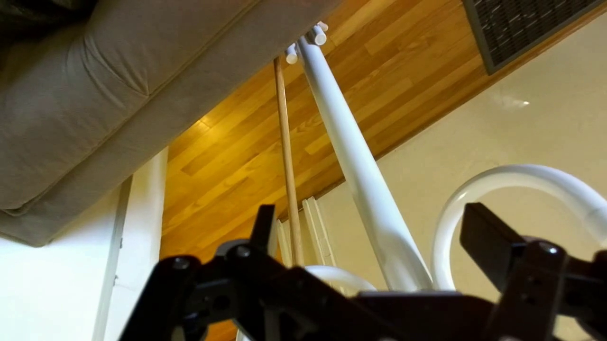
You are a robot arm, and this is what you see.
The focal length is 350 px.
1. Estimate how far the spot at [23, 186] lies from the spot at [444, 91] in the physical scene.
52.2 inches
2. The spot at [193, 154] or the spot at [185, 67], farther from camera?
the spot at [193, 154]
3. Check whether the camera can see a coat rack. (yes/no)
yes
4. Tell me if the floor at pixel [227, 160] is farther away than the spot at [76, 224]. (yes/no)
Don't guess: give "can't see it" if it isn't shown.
yes
